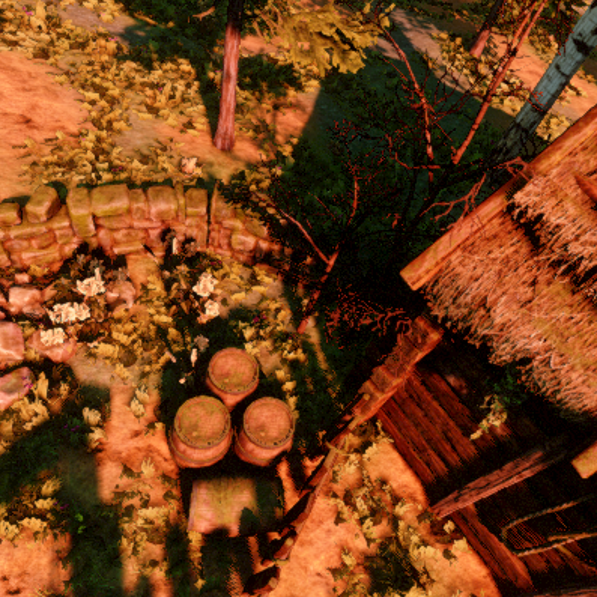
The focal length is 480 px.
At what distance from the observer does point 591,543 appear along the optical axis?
4712mm

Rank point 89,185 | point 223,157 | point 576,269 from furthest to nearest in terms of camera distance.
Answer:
point 223,157, point 89,185, point 576,269

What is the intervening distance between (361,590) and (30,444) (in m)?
4.44

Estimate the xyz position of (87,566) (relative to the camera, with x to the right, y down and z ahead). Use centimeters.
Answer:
(-235, 300, 524)

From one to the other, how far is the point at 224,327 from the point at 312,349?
56.0 inches

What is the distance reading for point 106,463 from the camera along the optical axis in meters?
5.94

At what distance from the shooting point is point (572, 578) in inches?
200

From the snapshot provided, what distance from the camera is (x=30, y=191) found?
8.26 meters

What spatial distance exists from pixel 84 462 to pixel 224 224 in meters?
3.97

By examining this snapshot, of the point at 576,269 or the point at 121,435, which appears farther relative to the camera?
the point at 121,435

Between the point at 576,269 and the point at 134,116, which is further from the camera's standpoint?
the point at 134,116

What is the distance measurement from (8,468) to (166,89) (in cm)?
815

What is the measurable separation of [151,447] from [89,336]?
184 centimetres

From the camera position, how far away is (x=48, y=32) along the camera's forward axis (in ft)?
37.1

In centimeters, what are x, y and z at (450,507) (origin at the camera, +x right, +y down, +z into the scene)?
(204, 281, 624)

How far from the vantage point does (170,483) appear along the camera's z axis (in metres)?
5.94

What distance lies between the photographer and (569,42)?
30.9 feet

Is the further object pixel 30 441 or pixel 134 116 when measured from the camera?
pixel 134 116

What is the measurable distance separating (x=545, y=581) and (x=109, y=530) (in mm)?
5179

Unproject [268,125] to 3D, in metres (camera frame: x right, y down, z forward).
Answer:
(-0.65, -3.75, 10.83)

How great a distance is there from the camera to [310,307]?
7.24 meters

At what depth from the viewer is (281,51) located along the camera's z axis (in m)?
13.3

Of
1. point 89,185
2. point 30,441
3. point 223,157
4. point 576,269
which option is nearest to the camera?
point 576,269
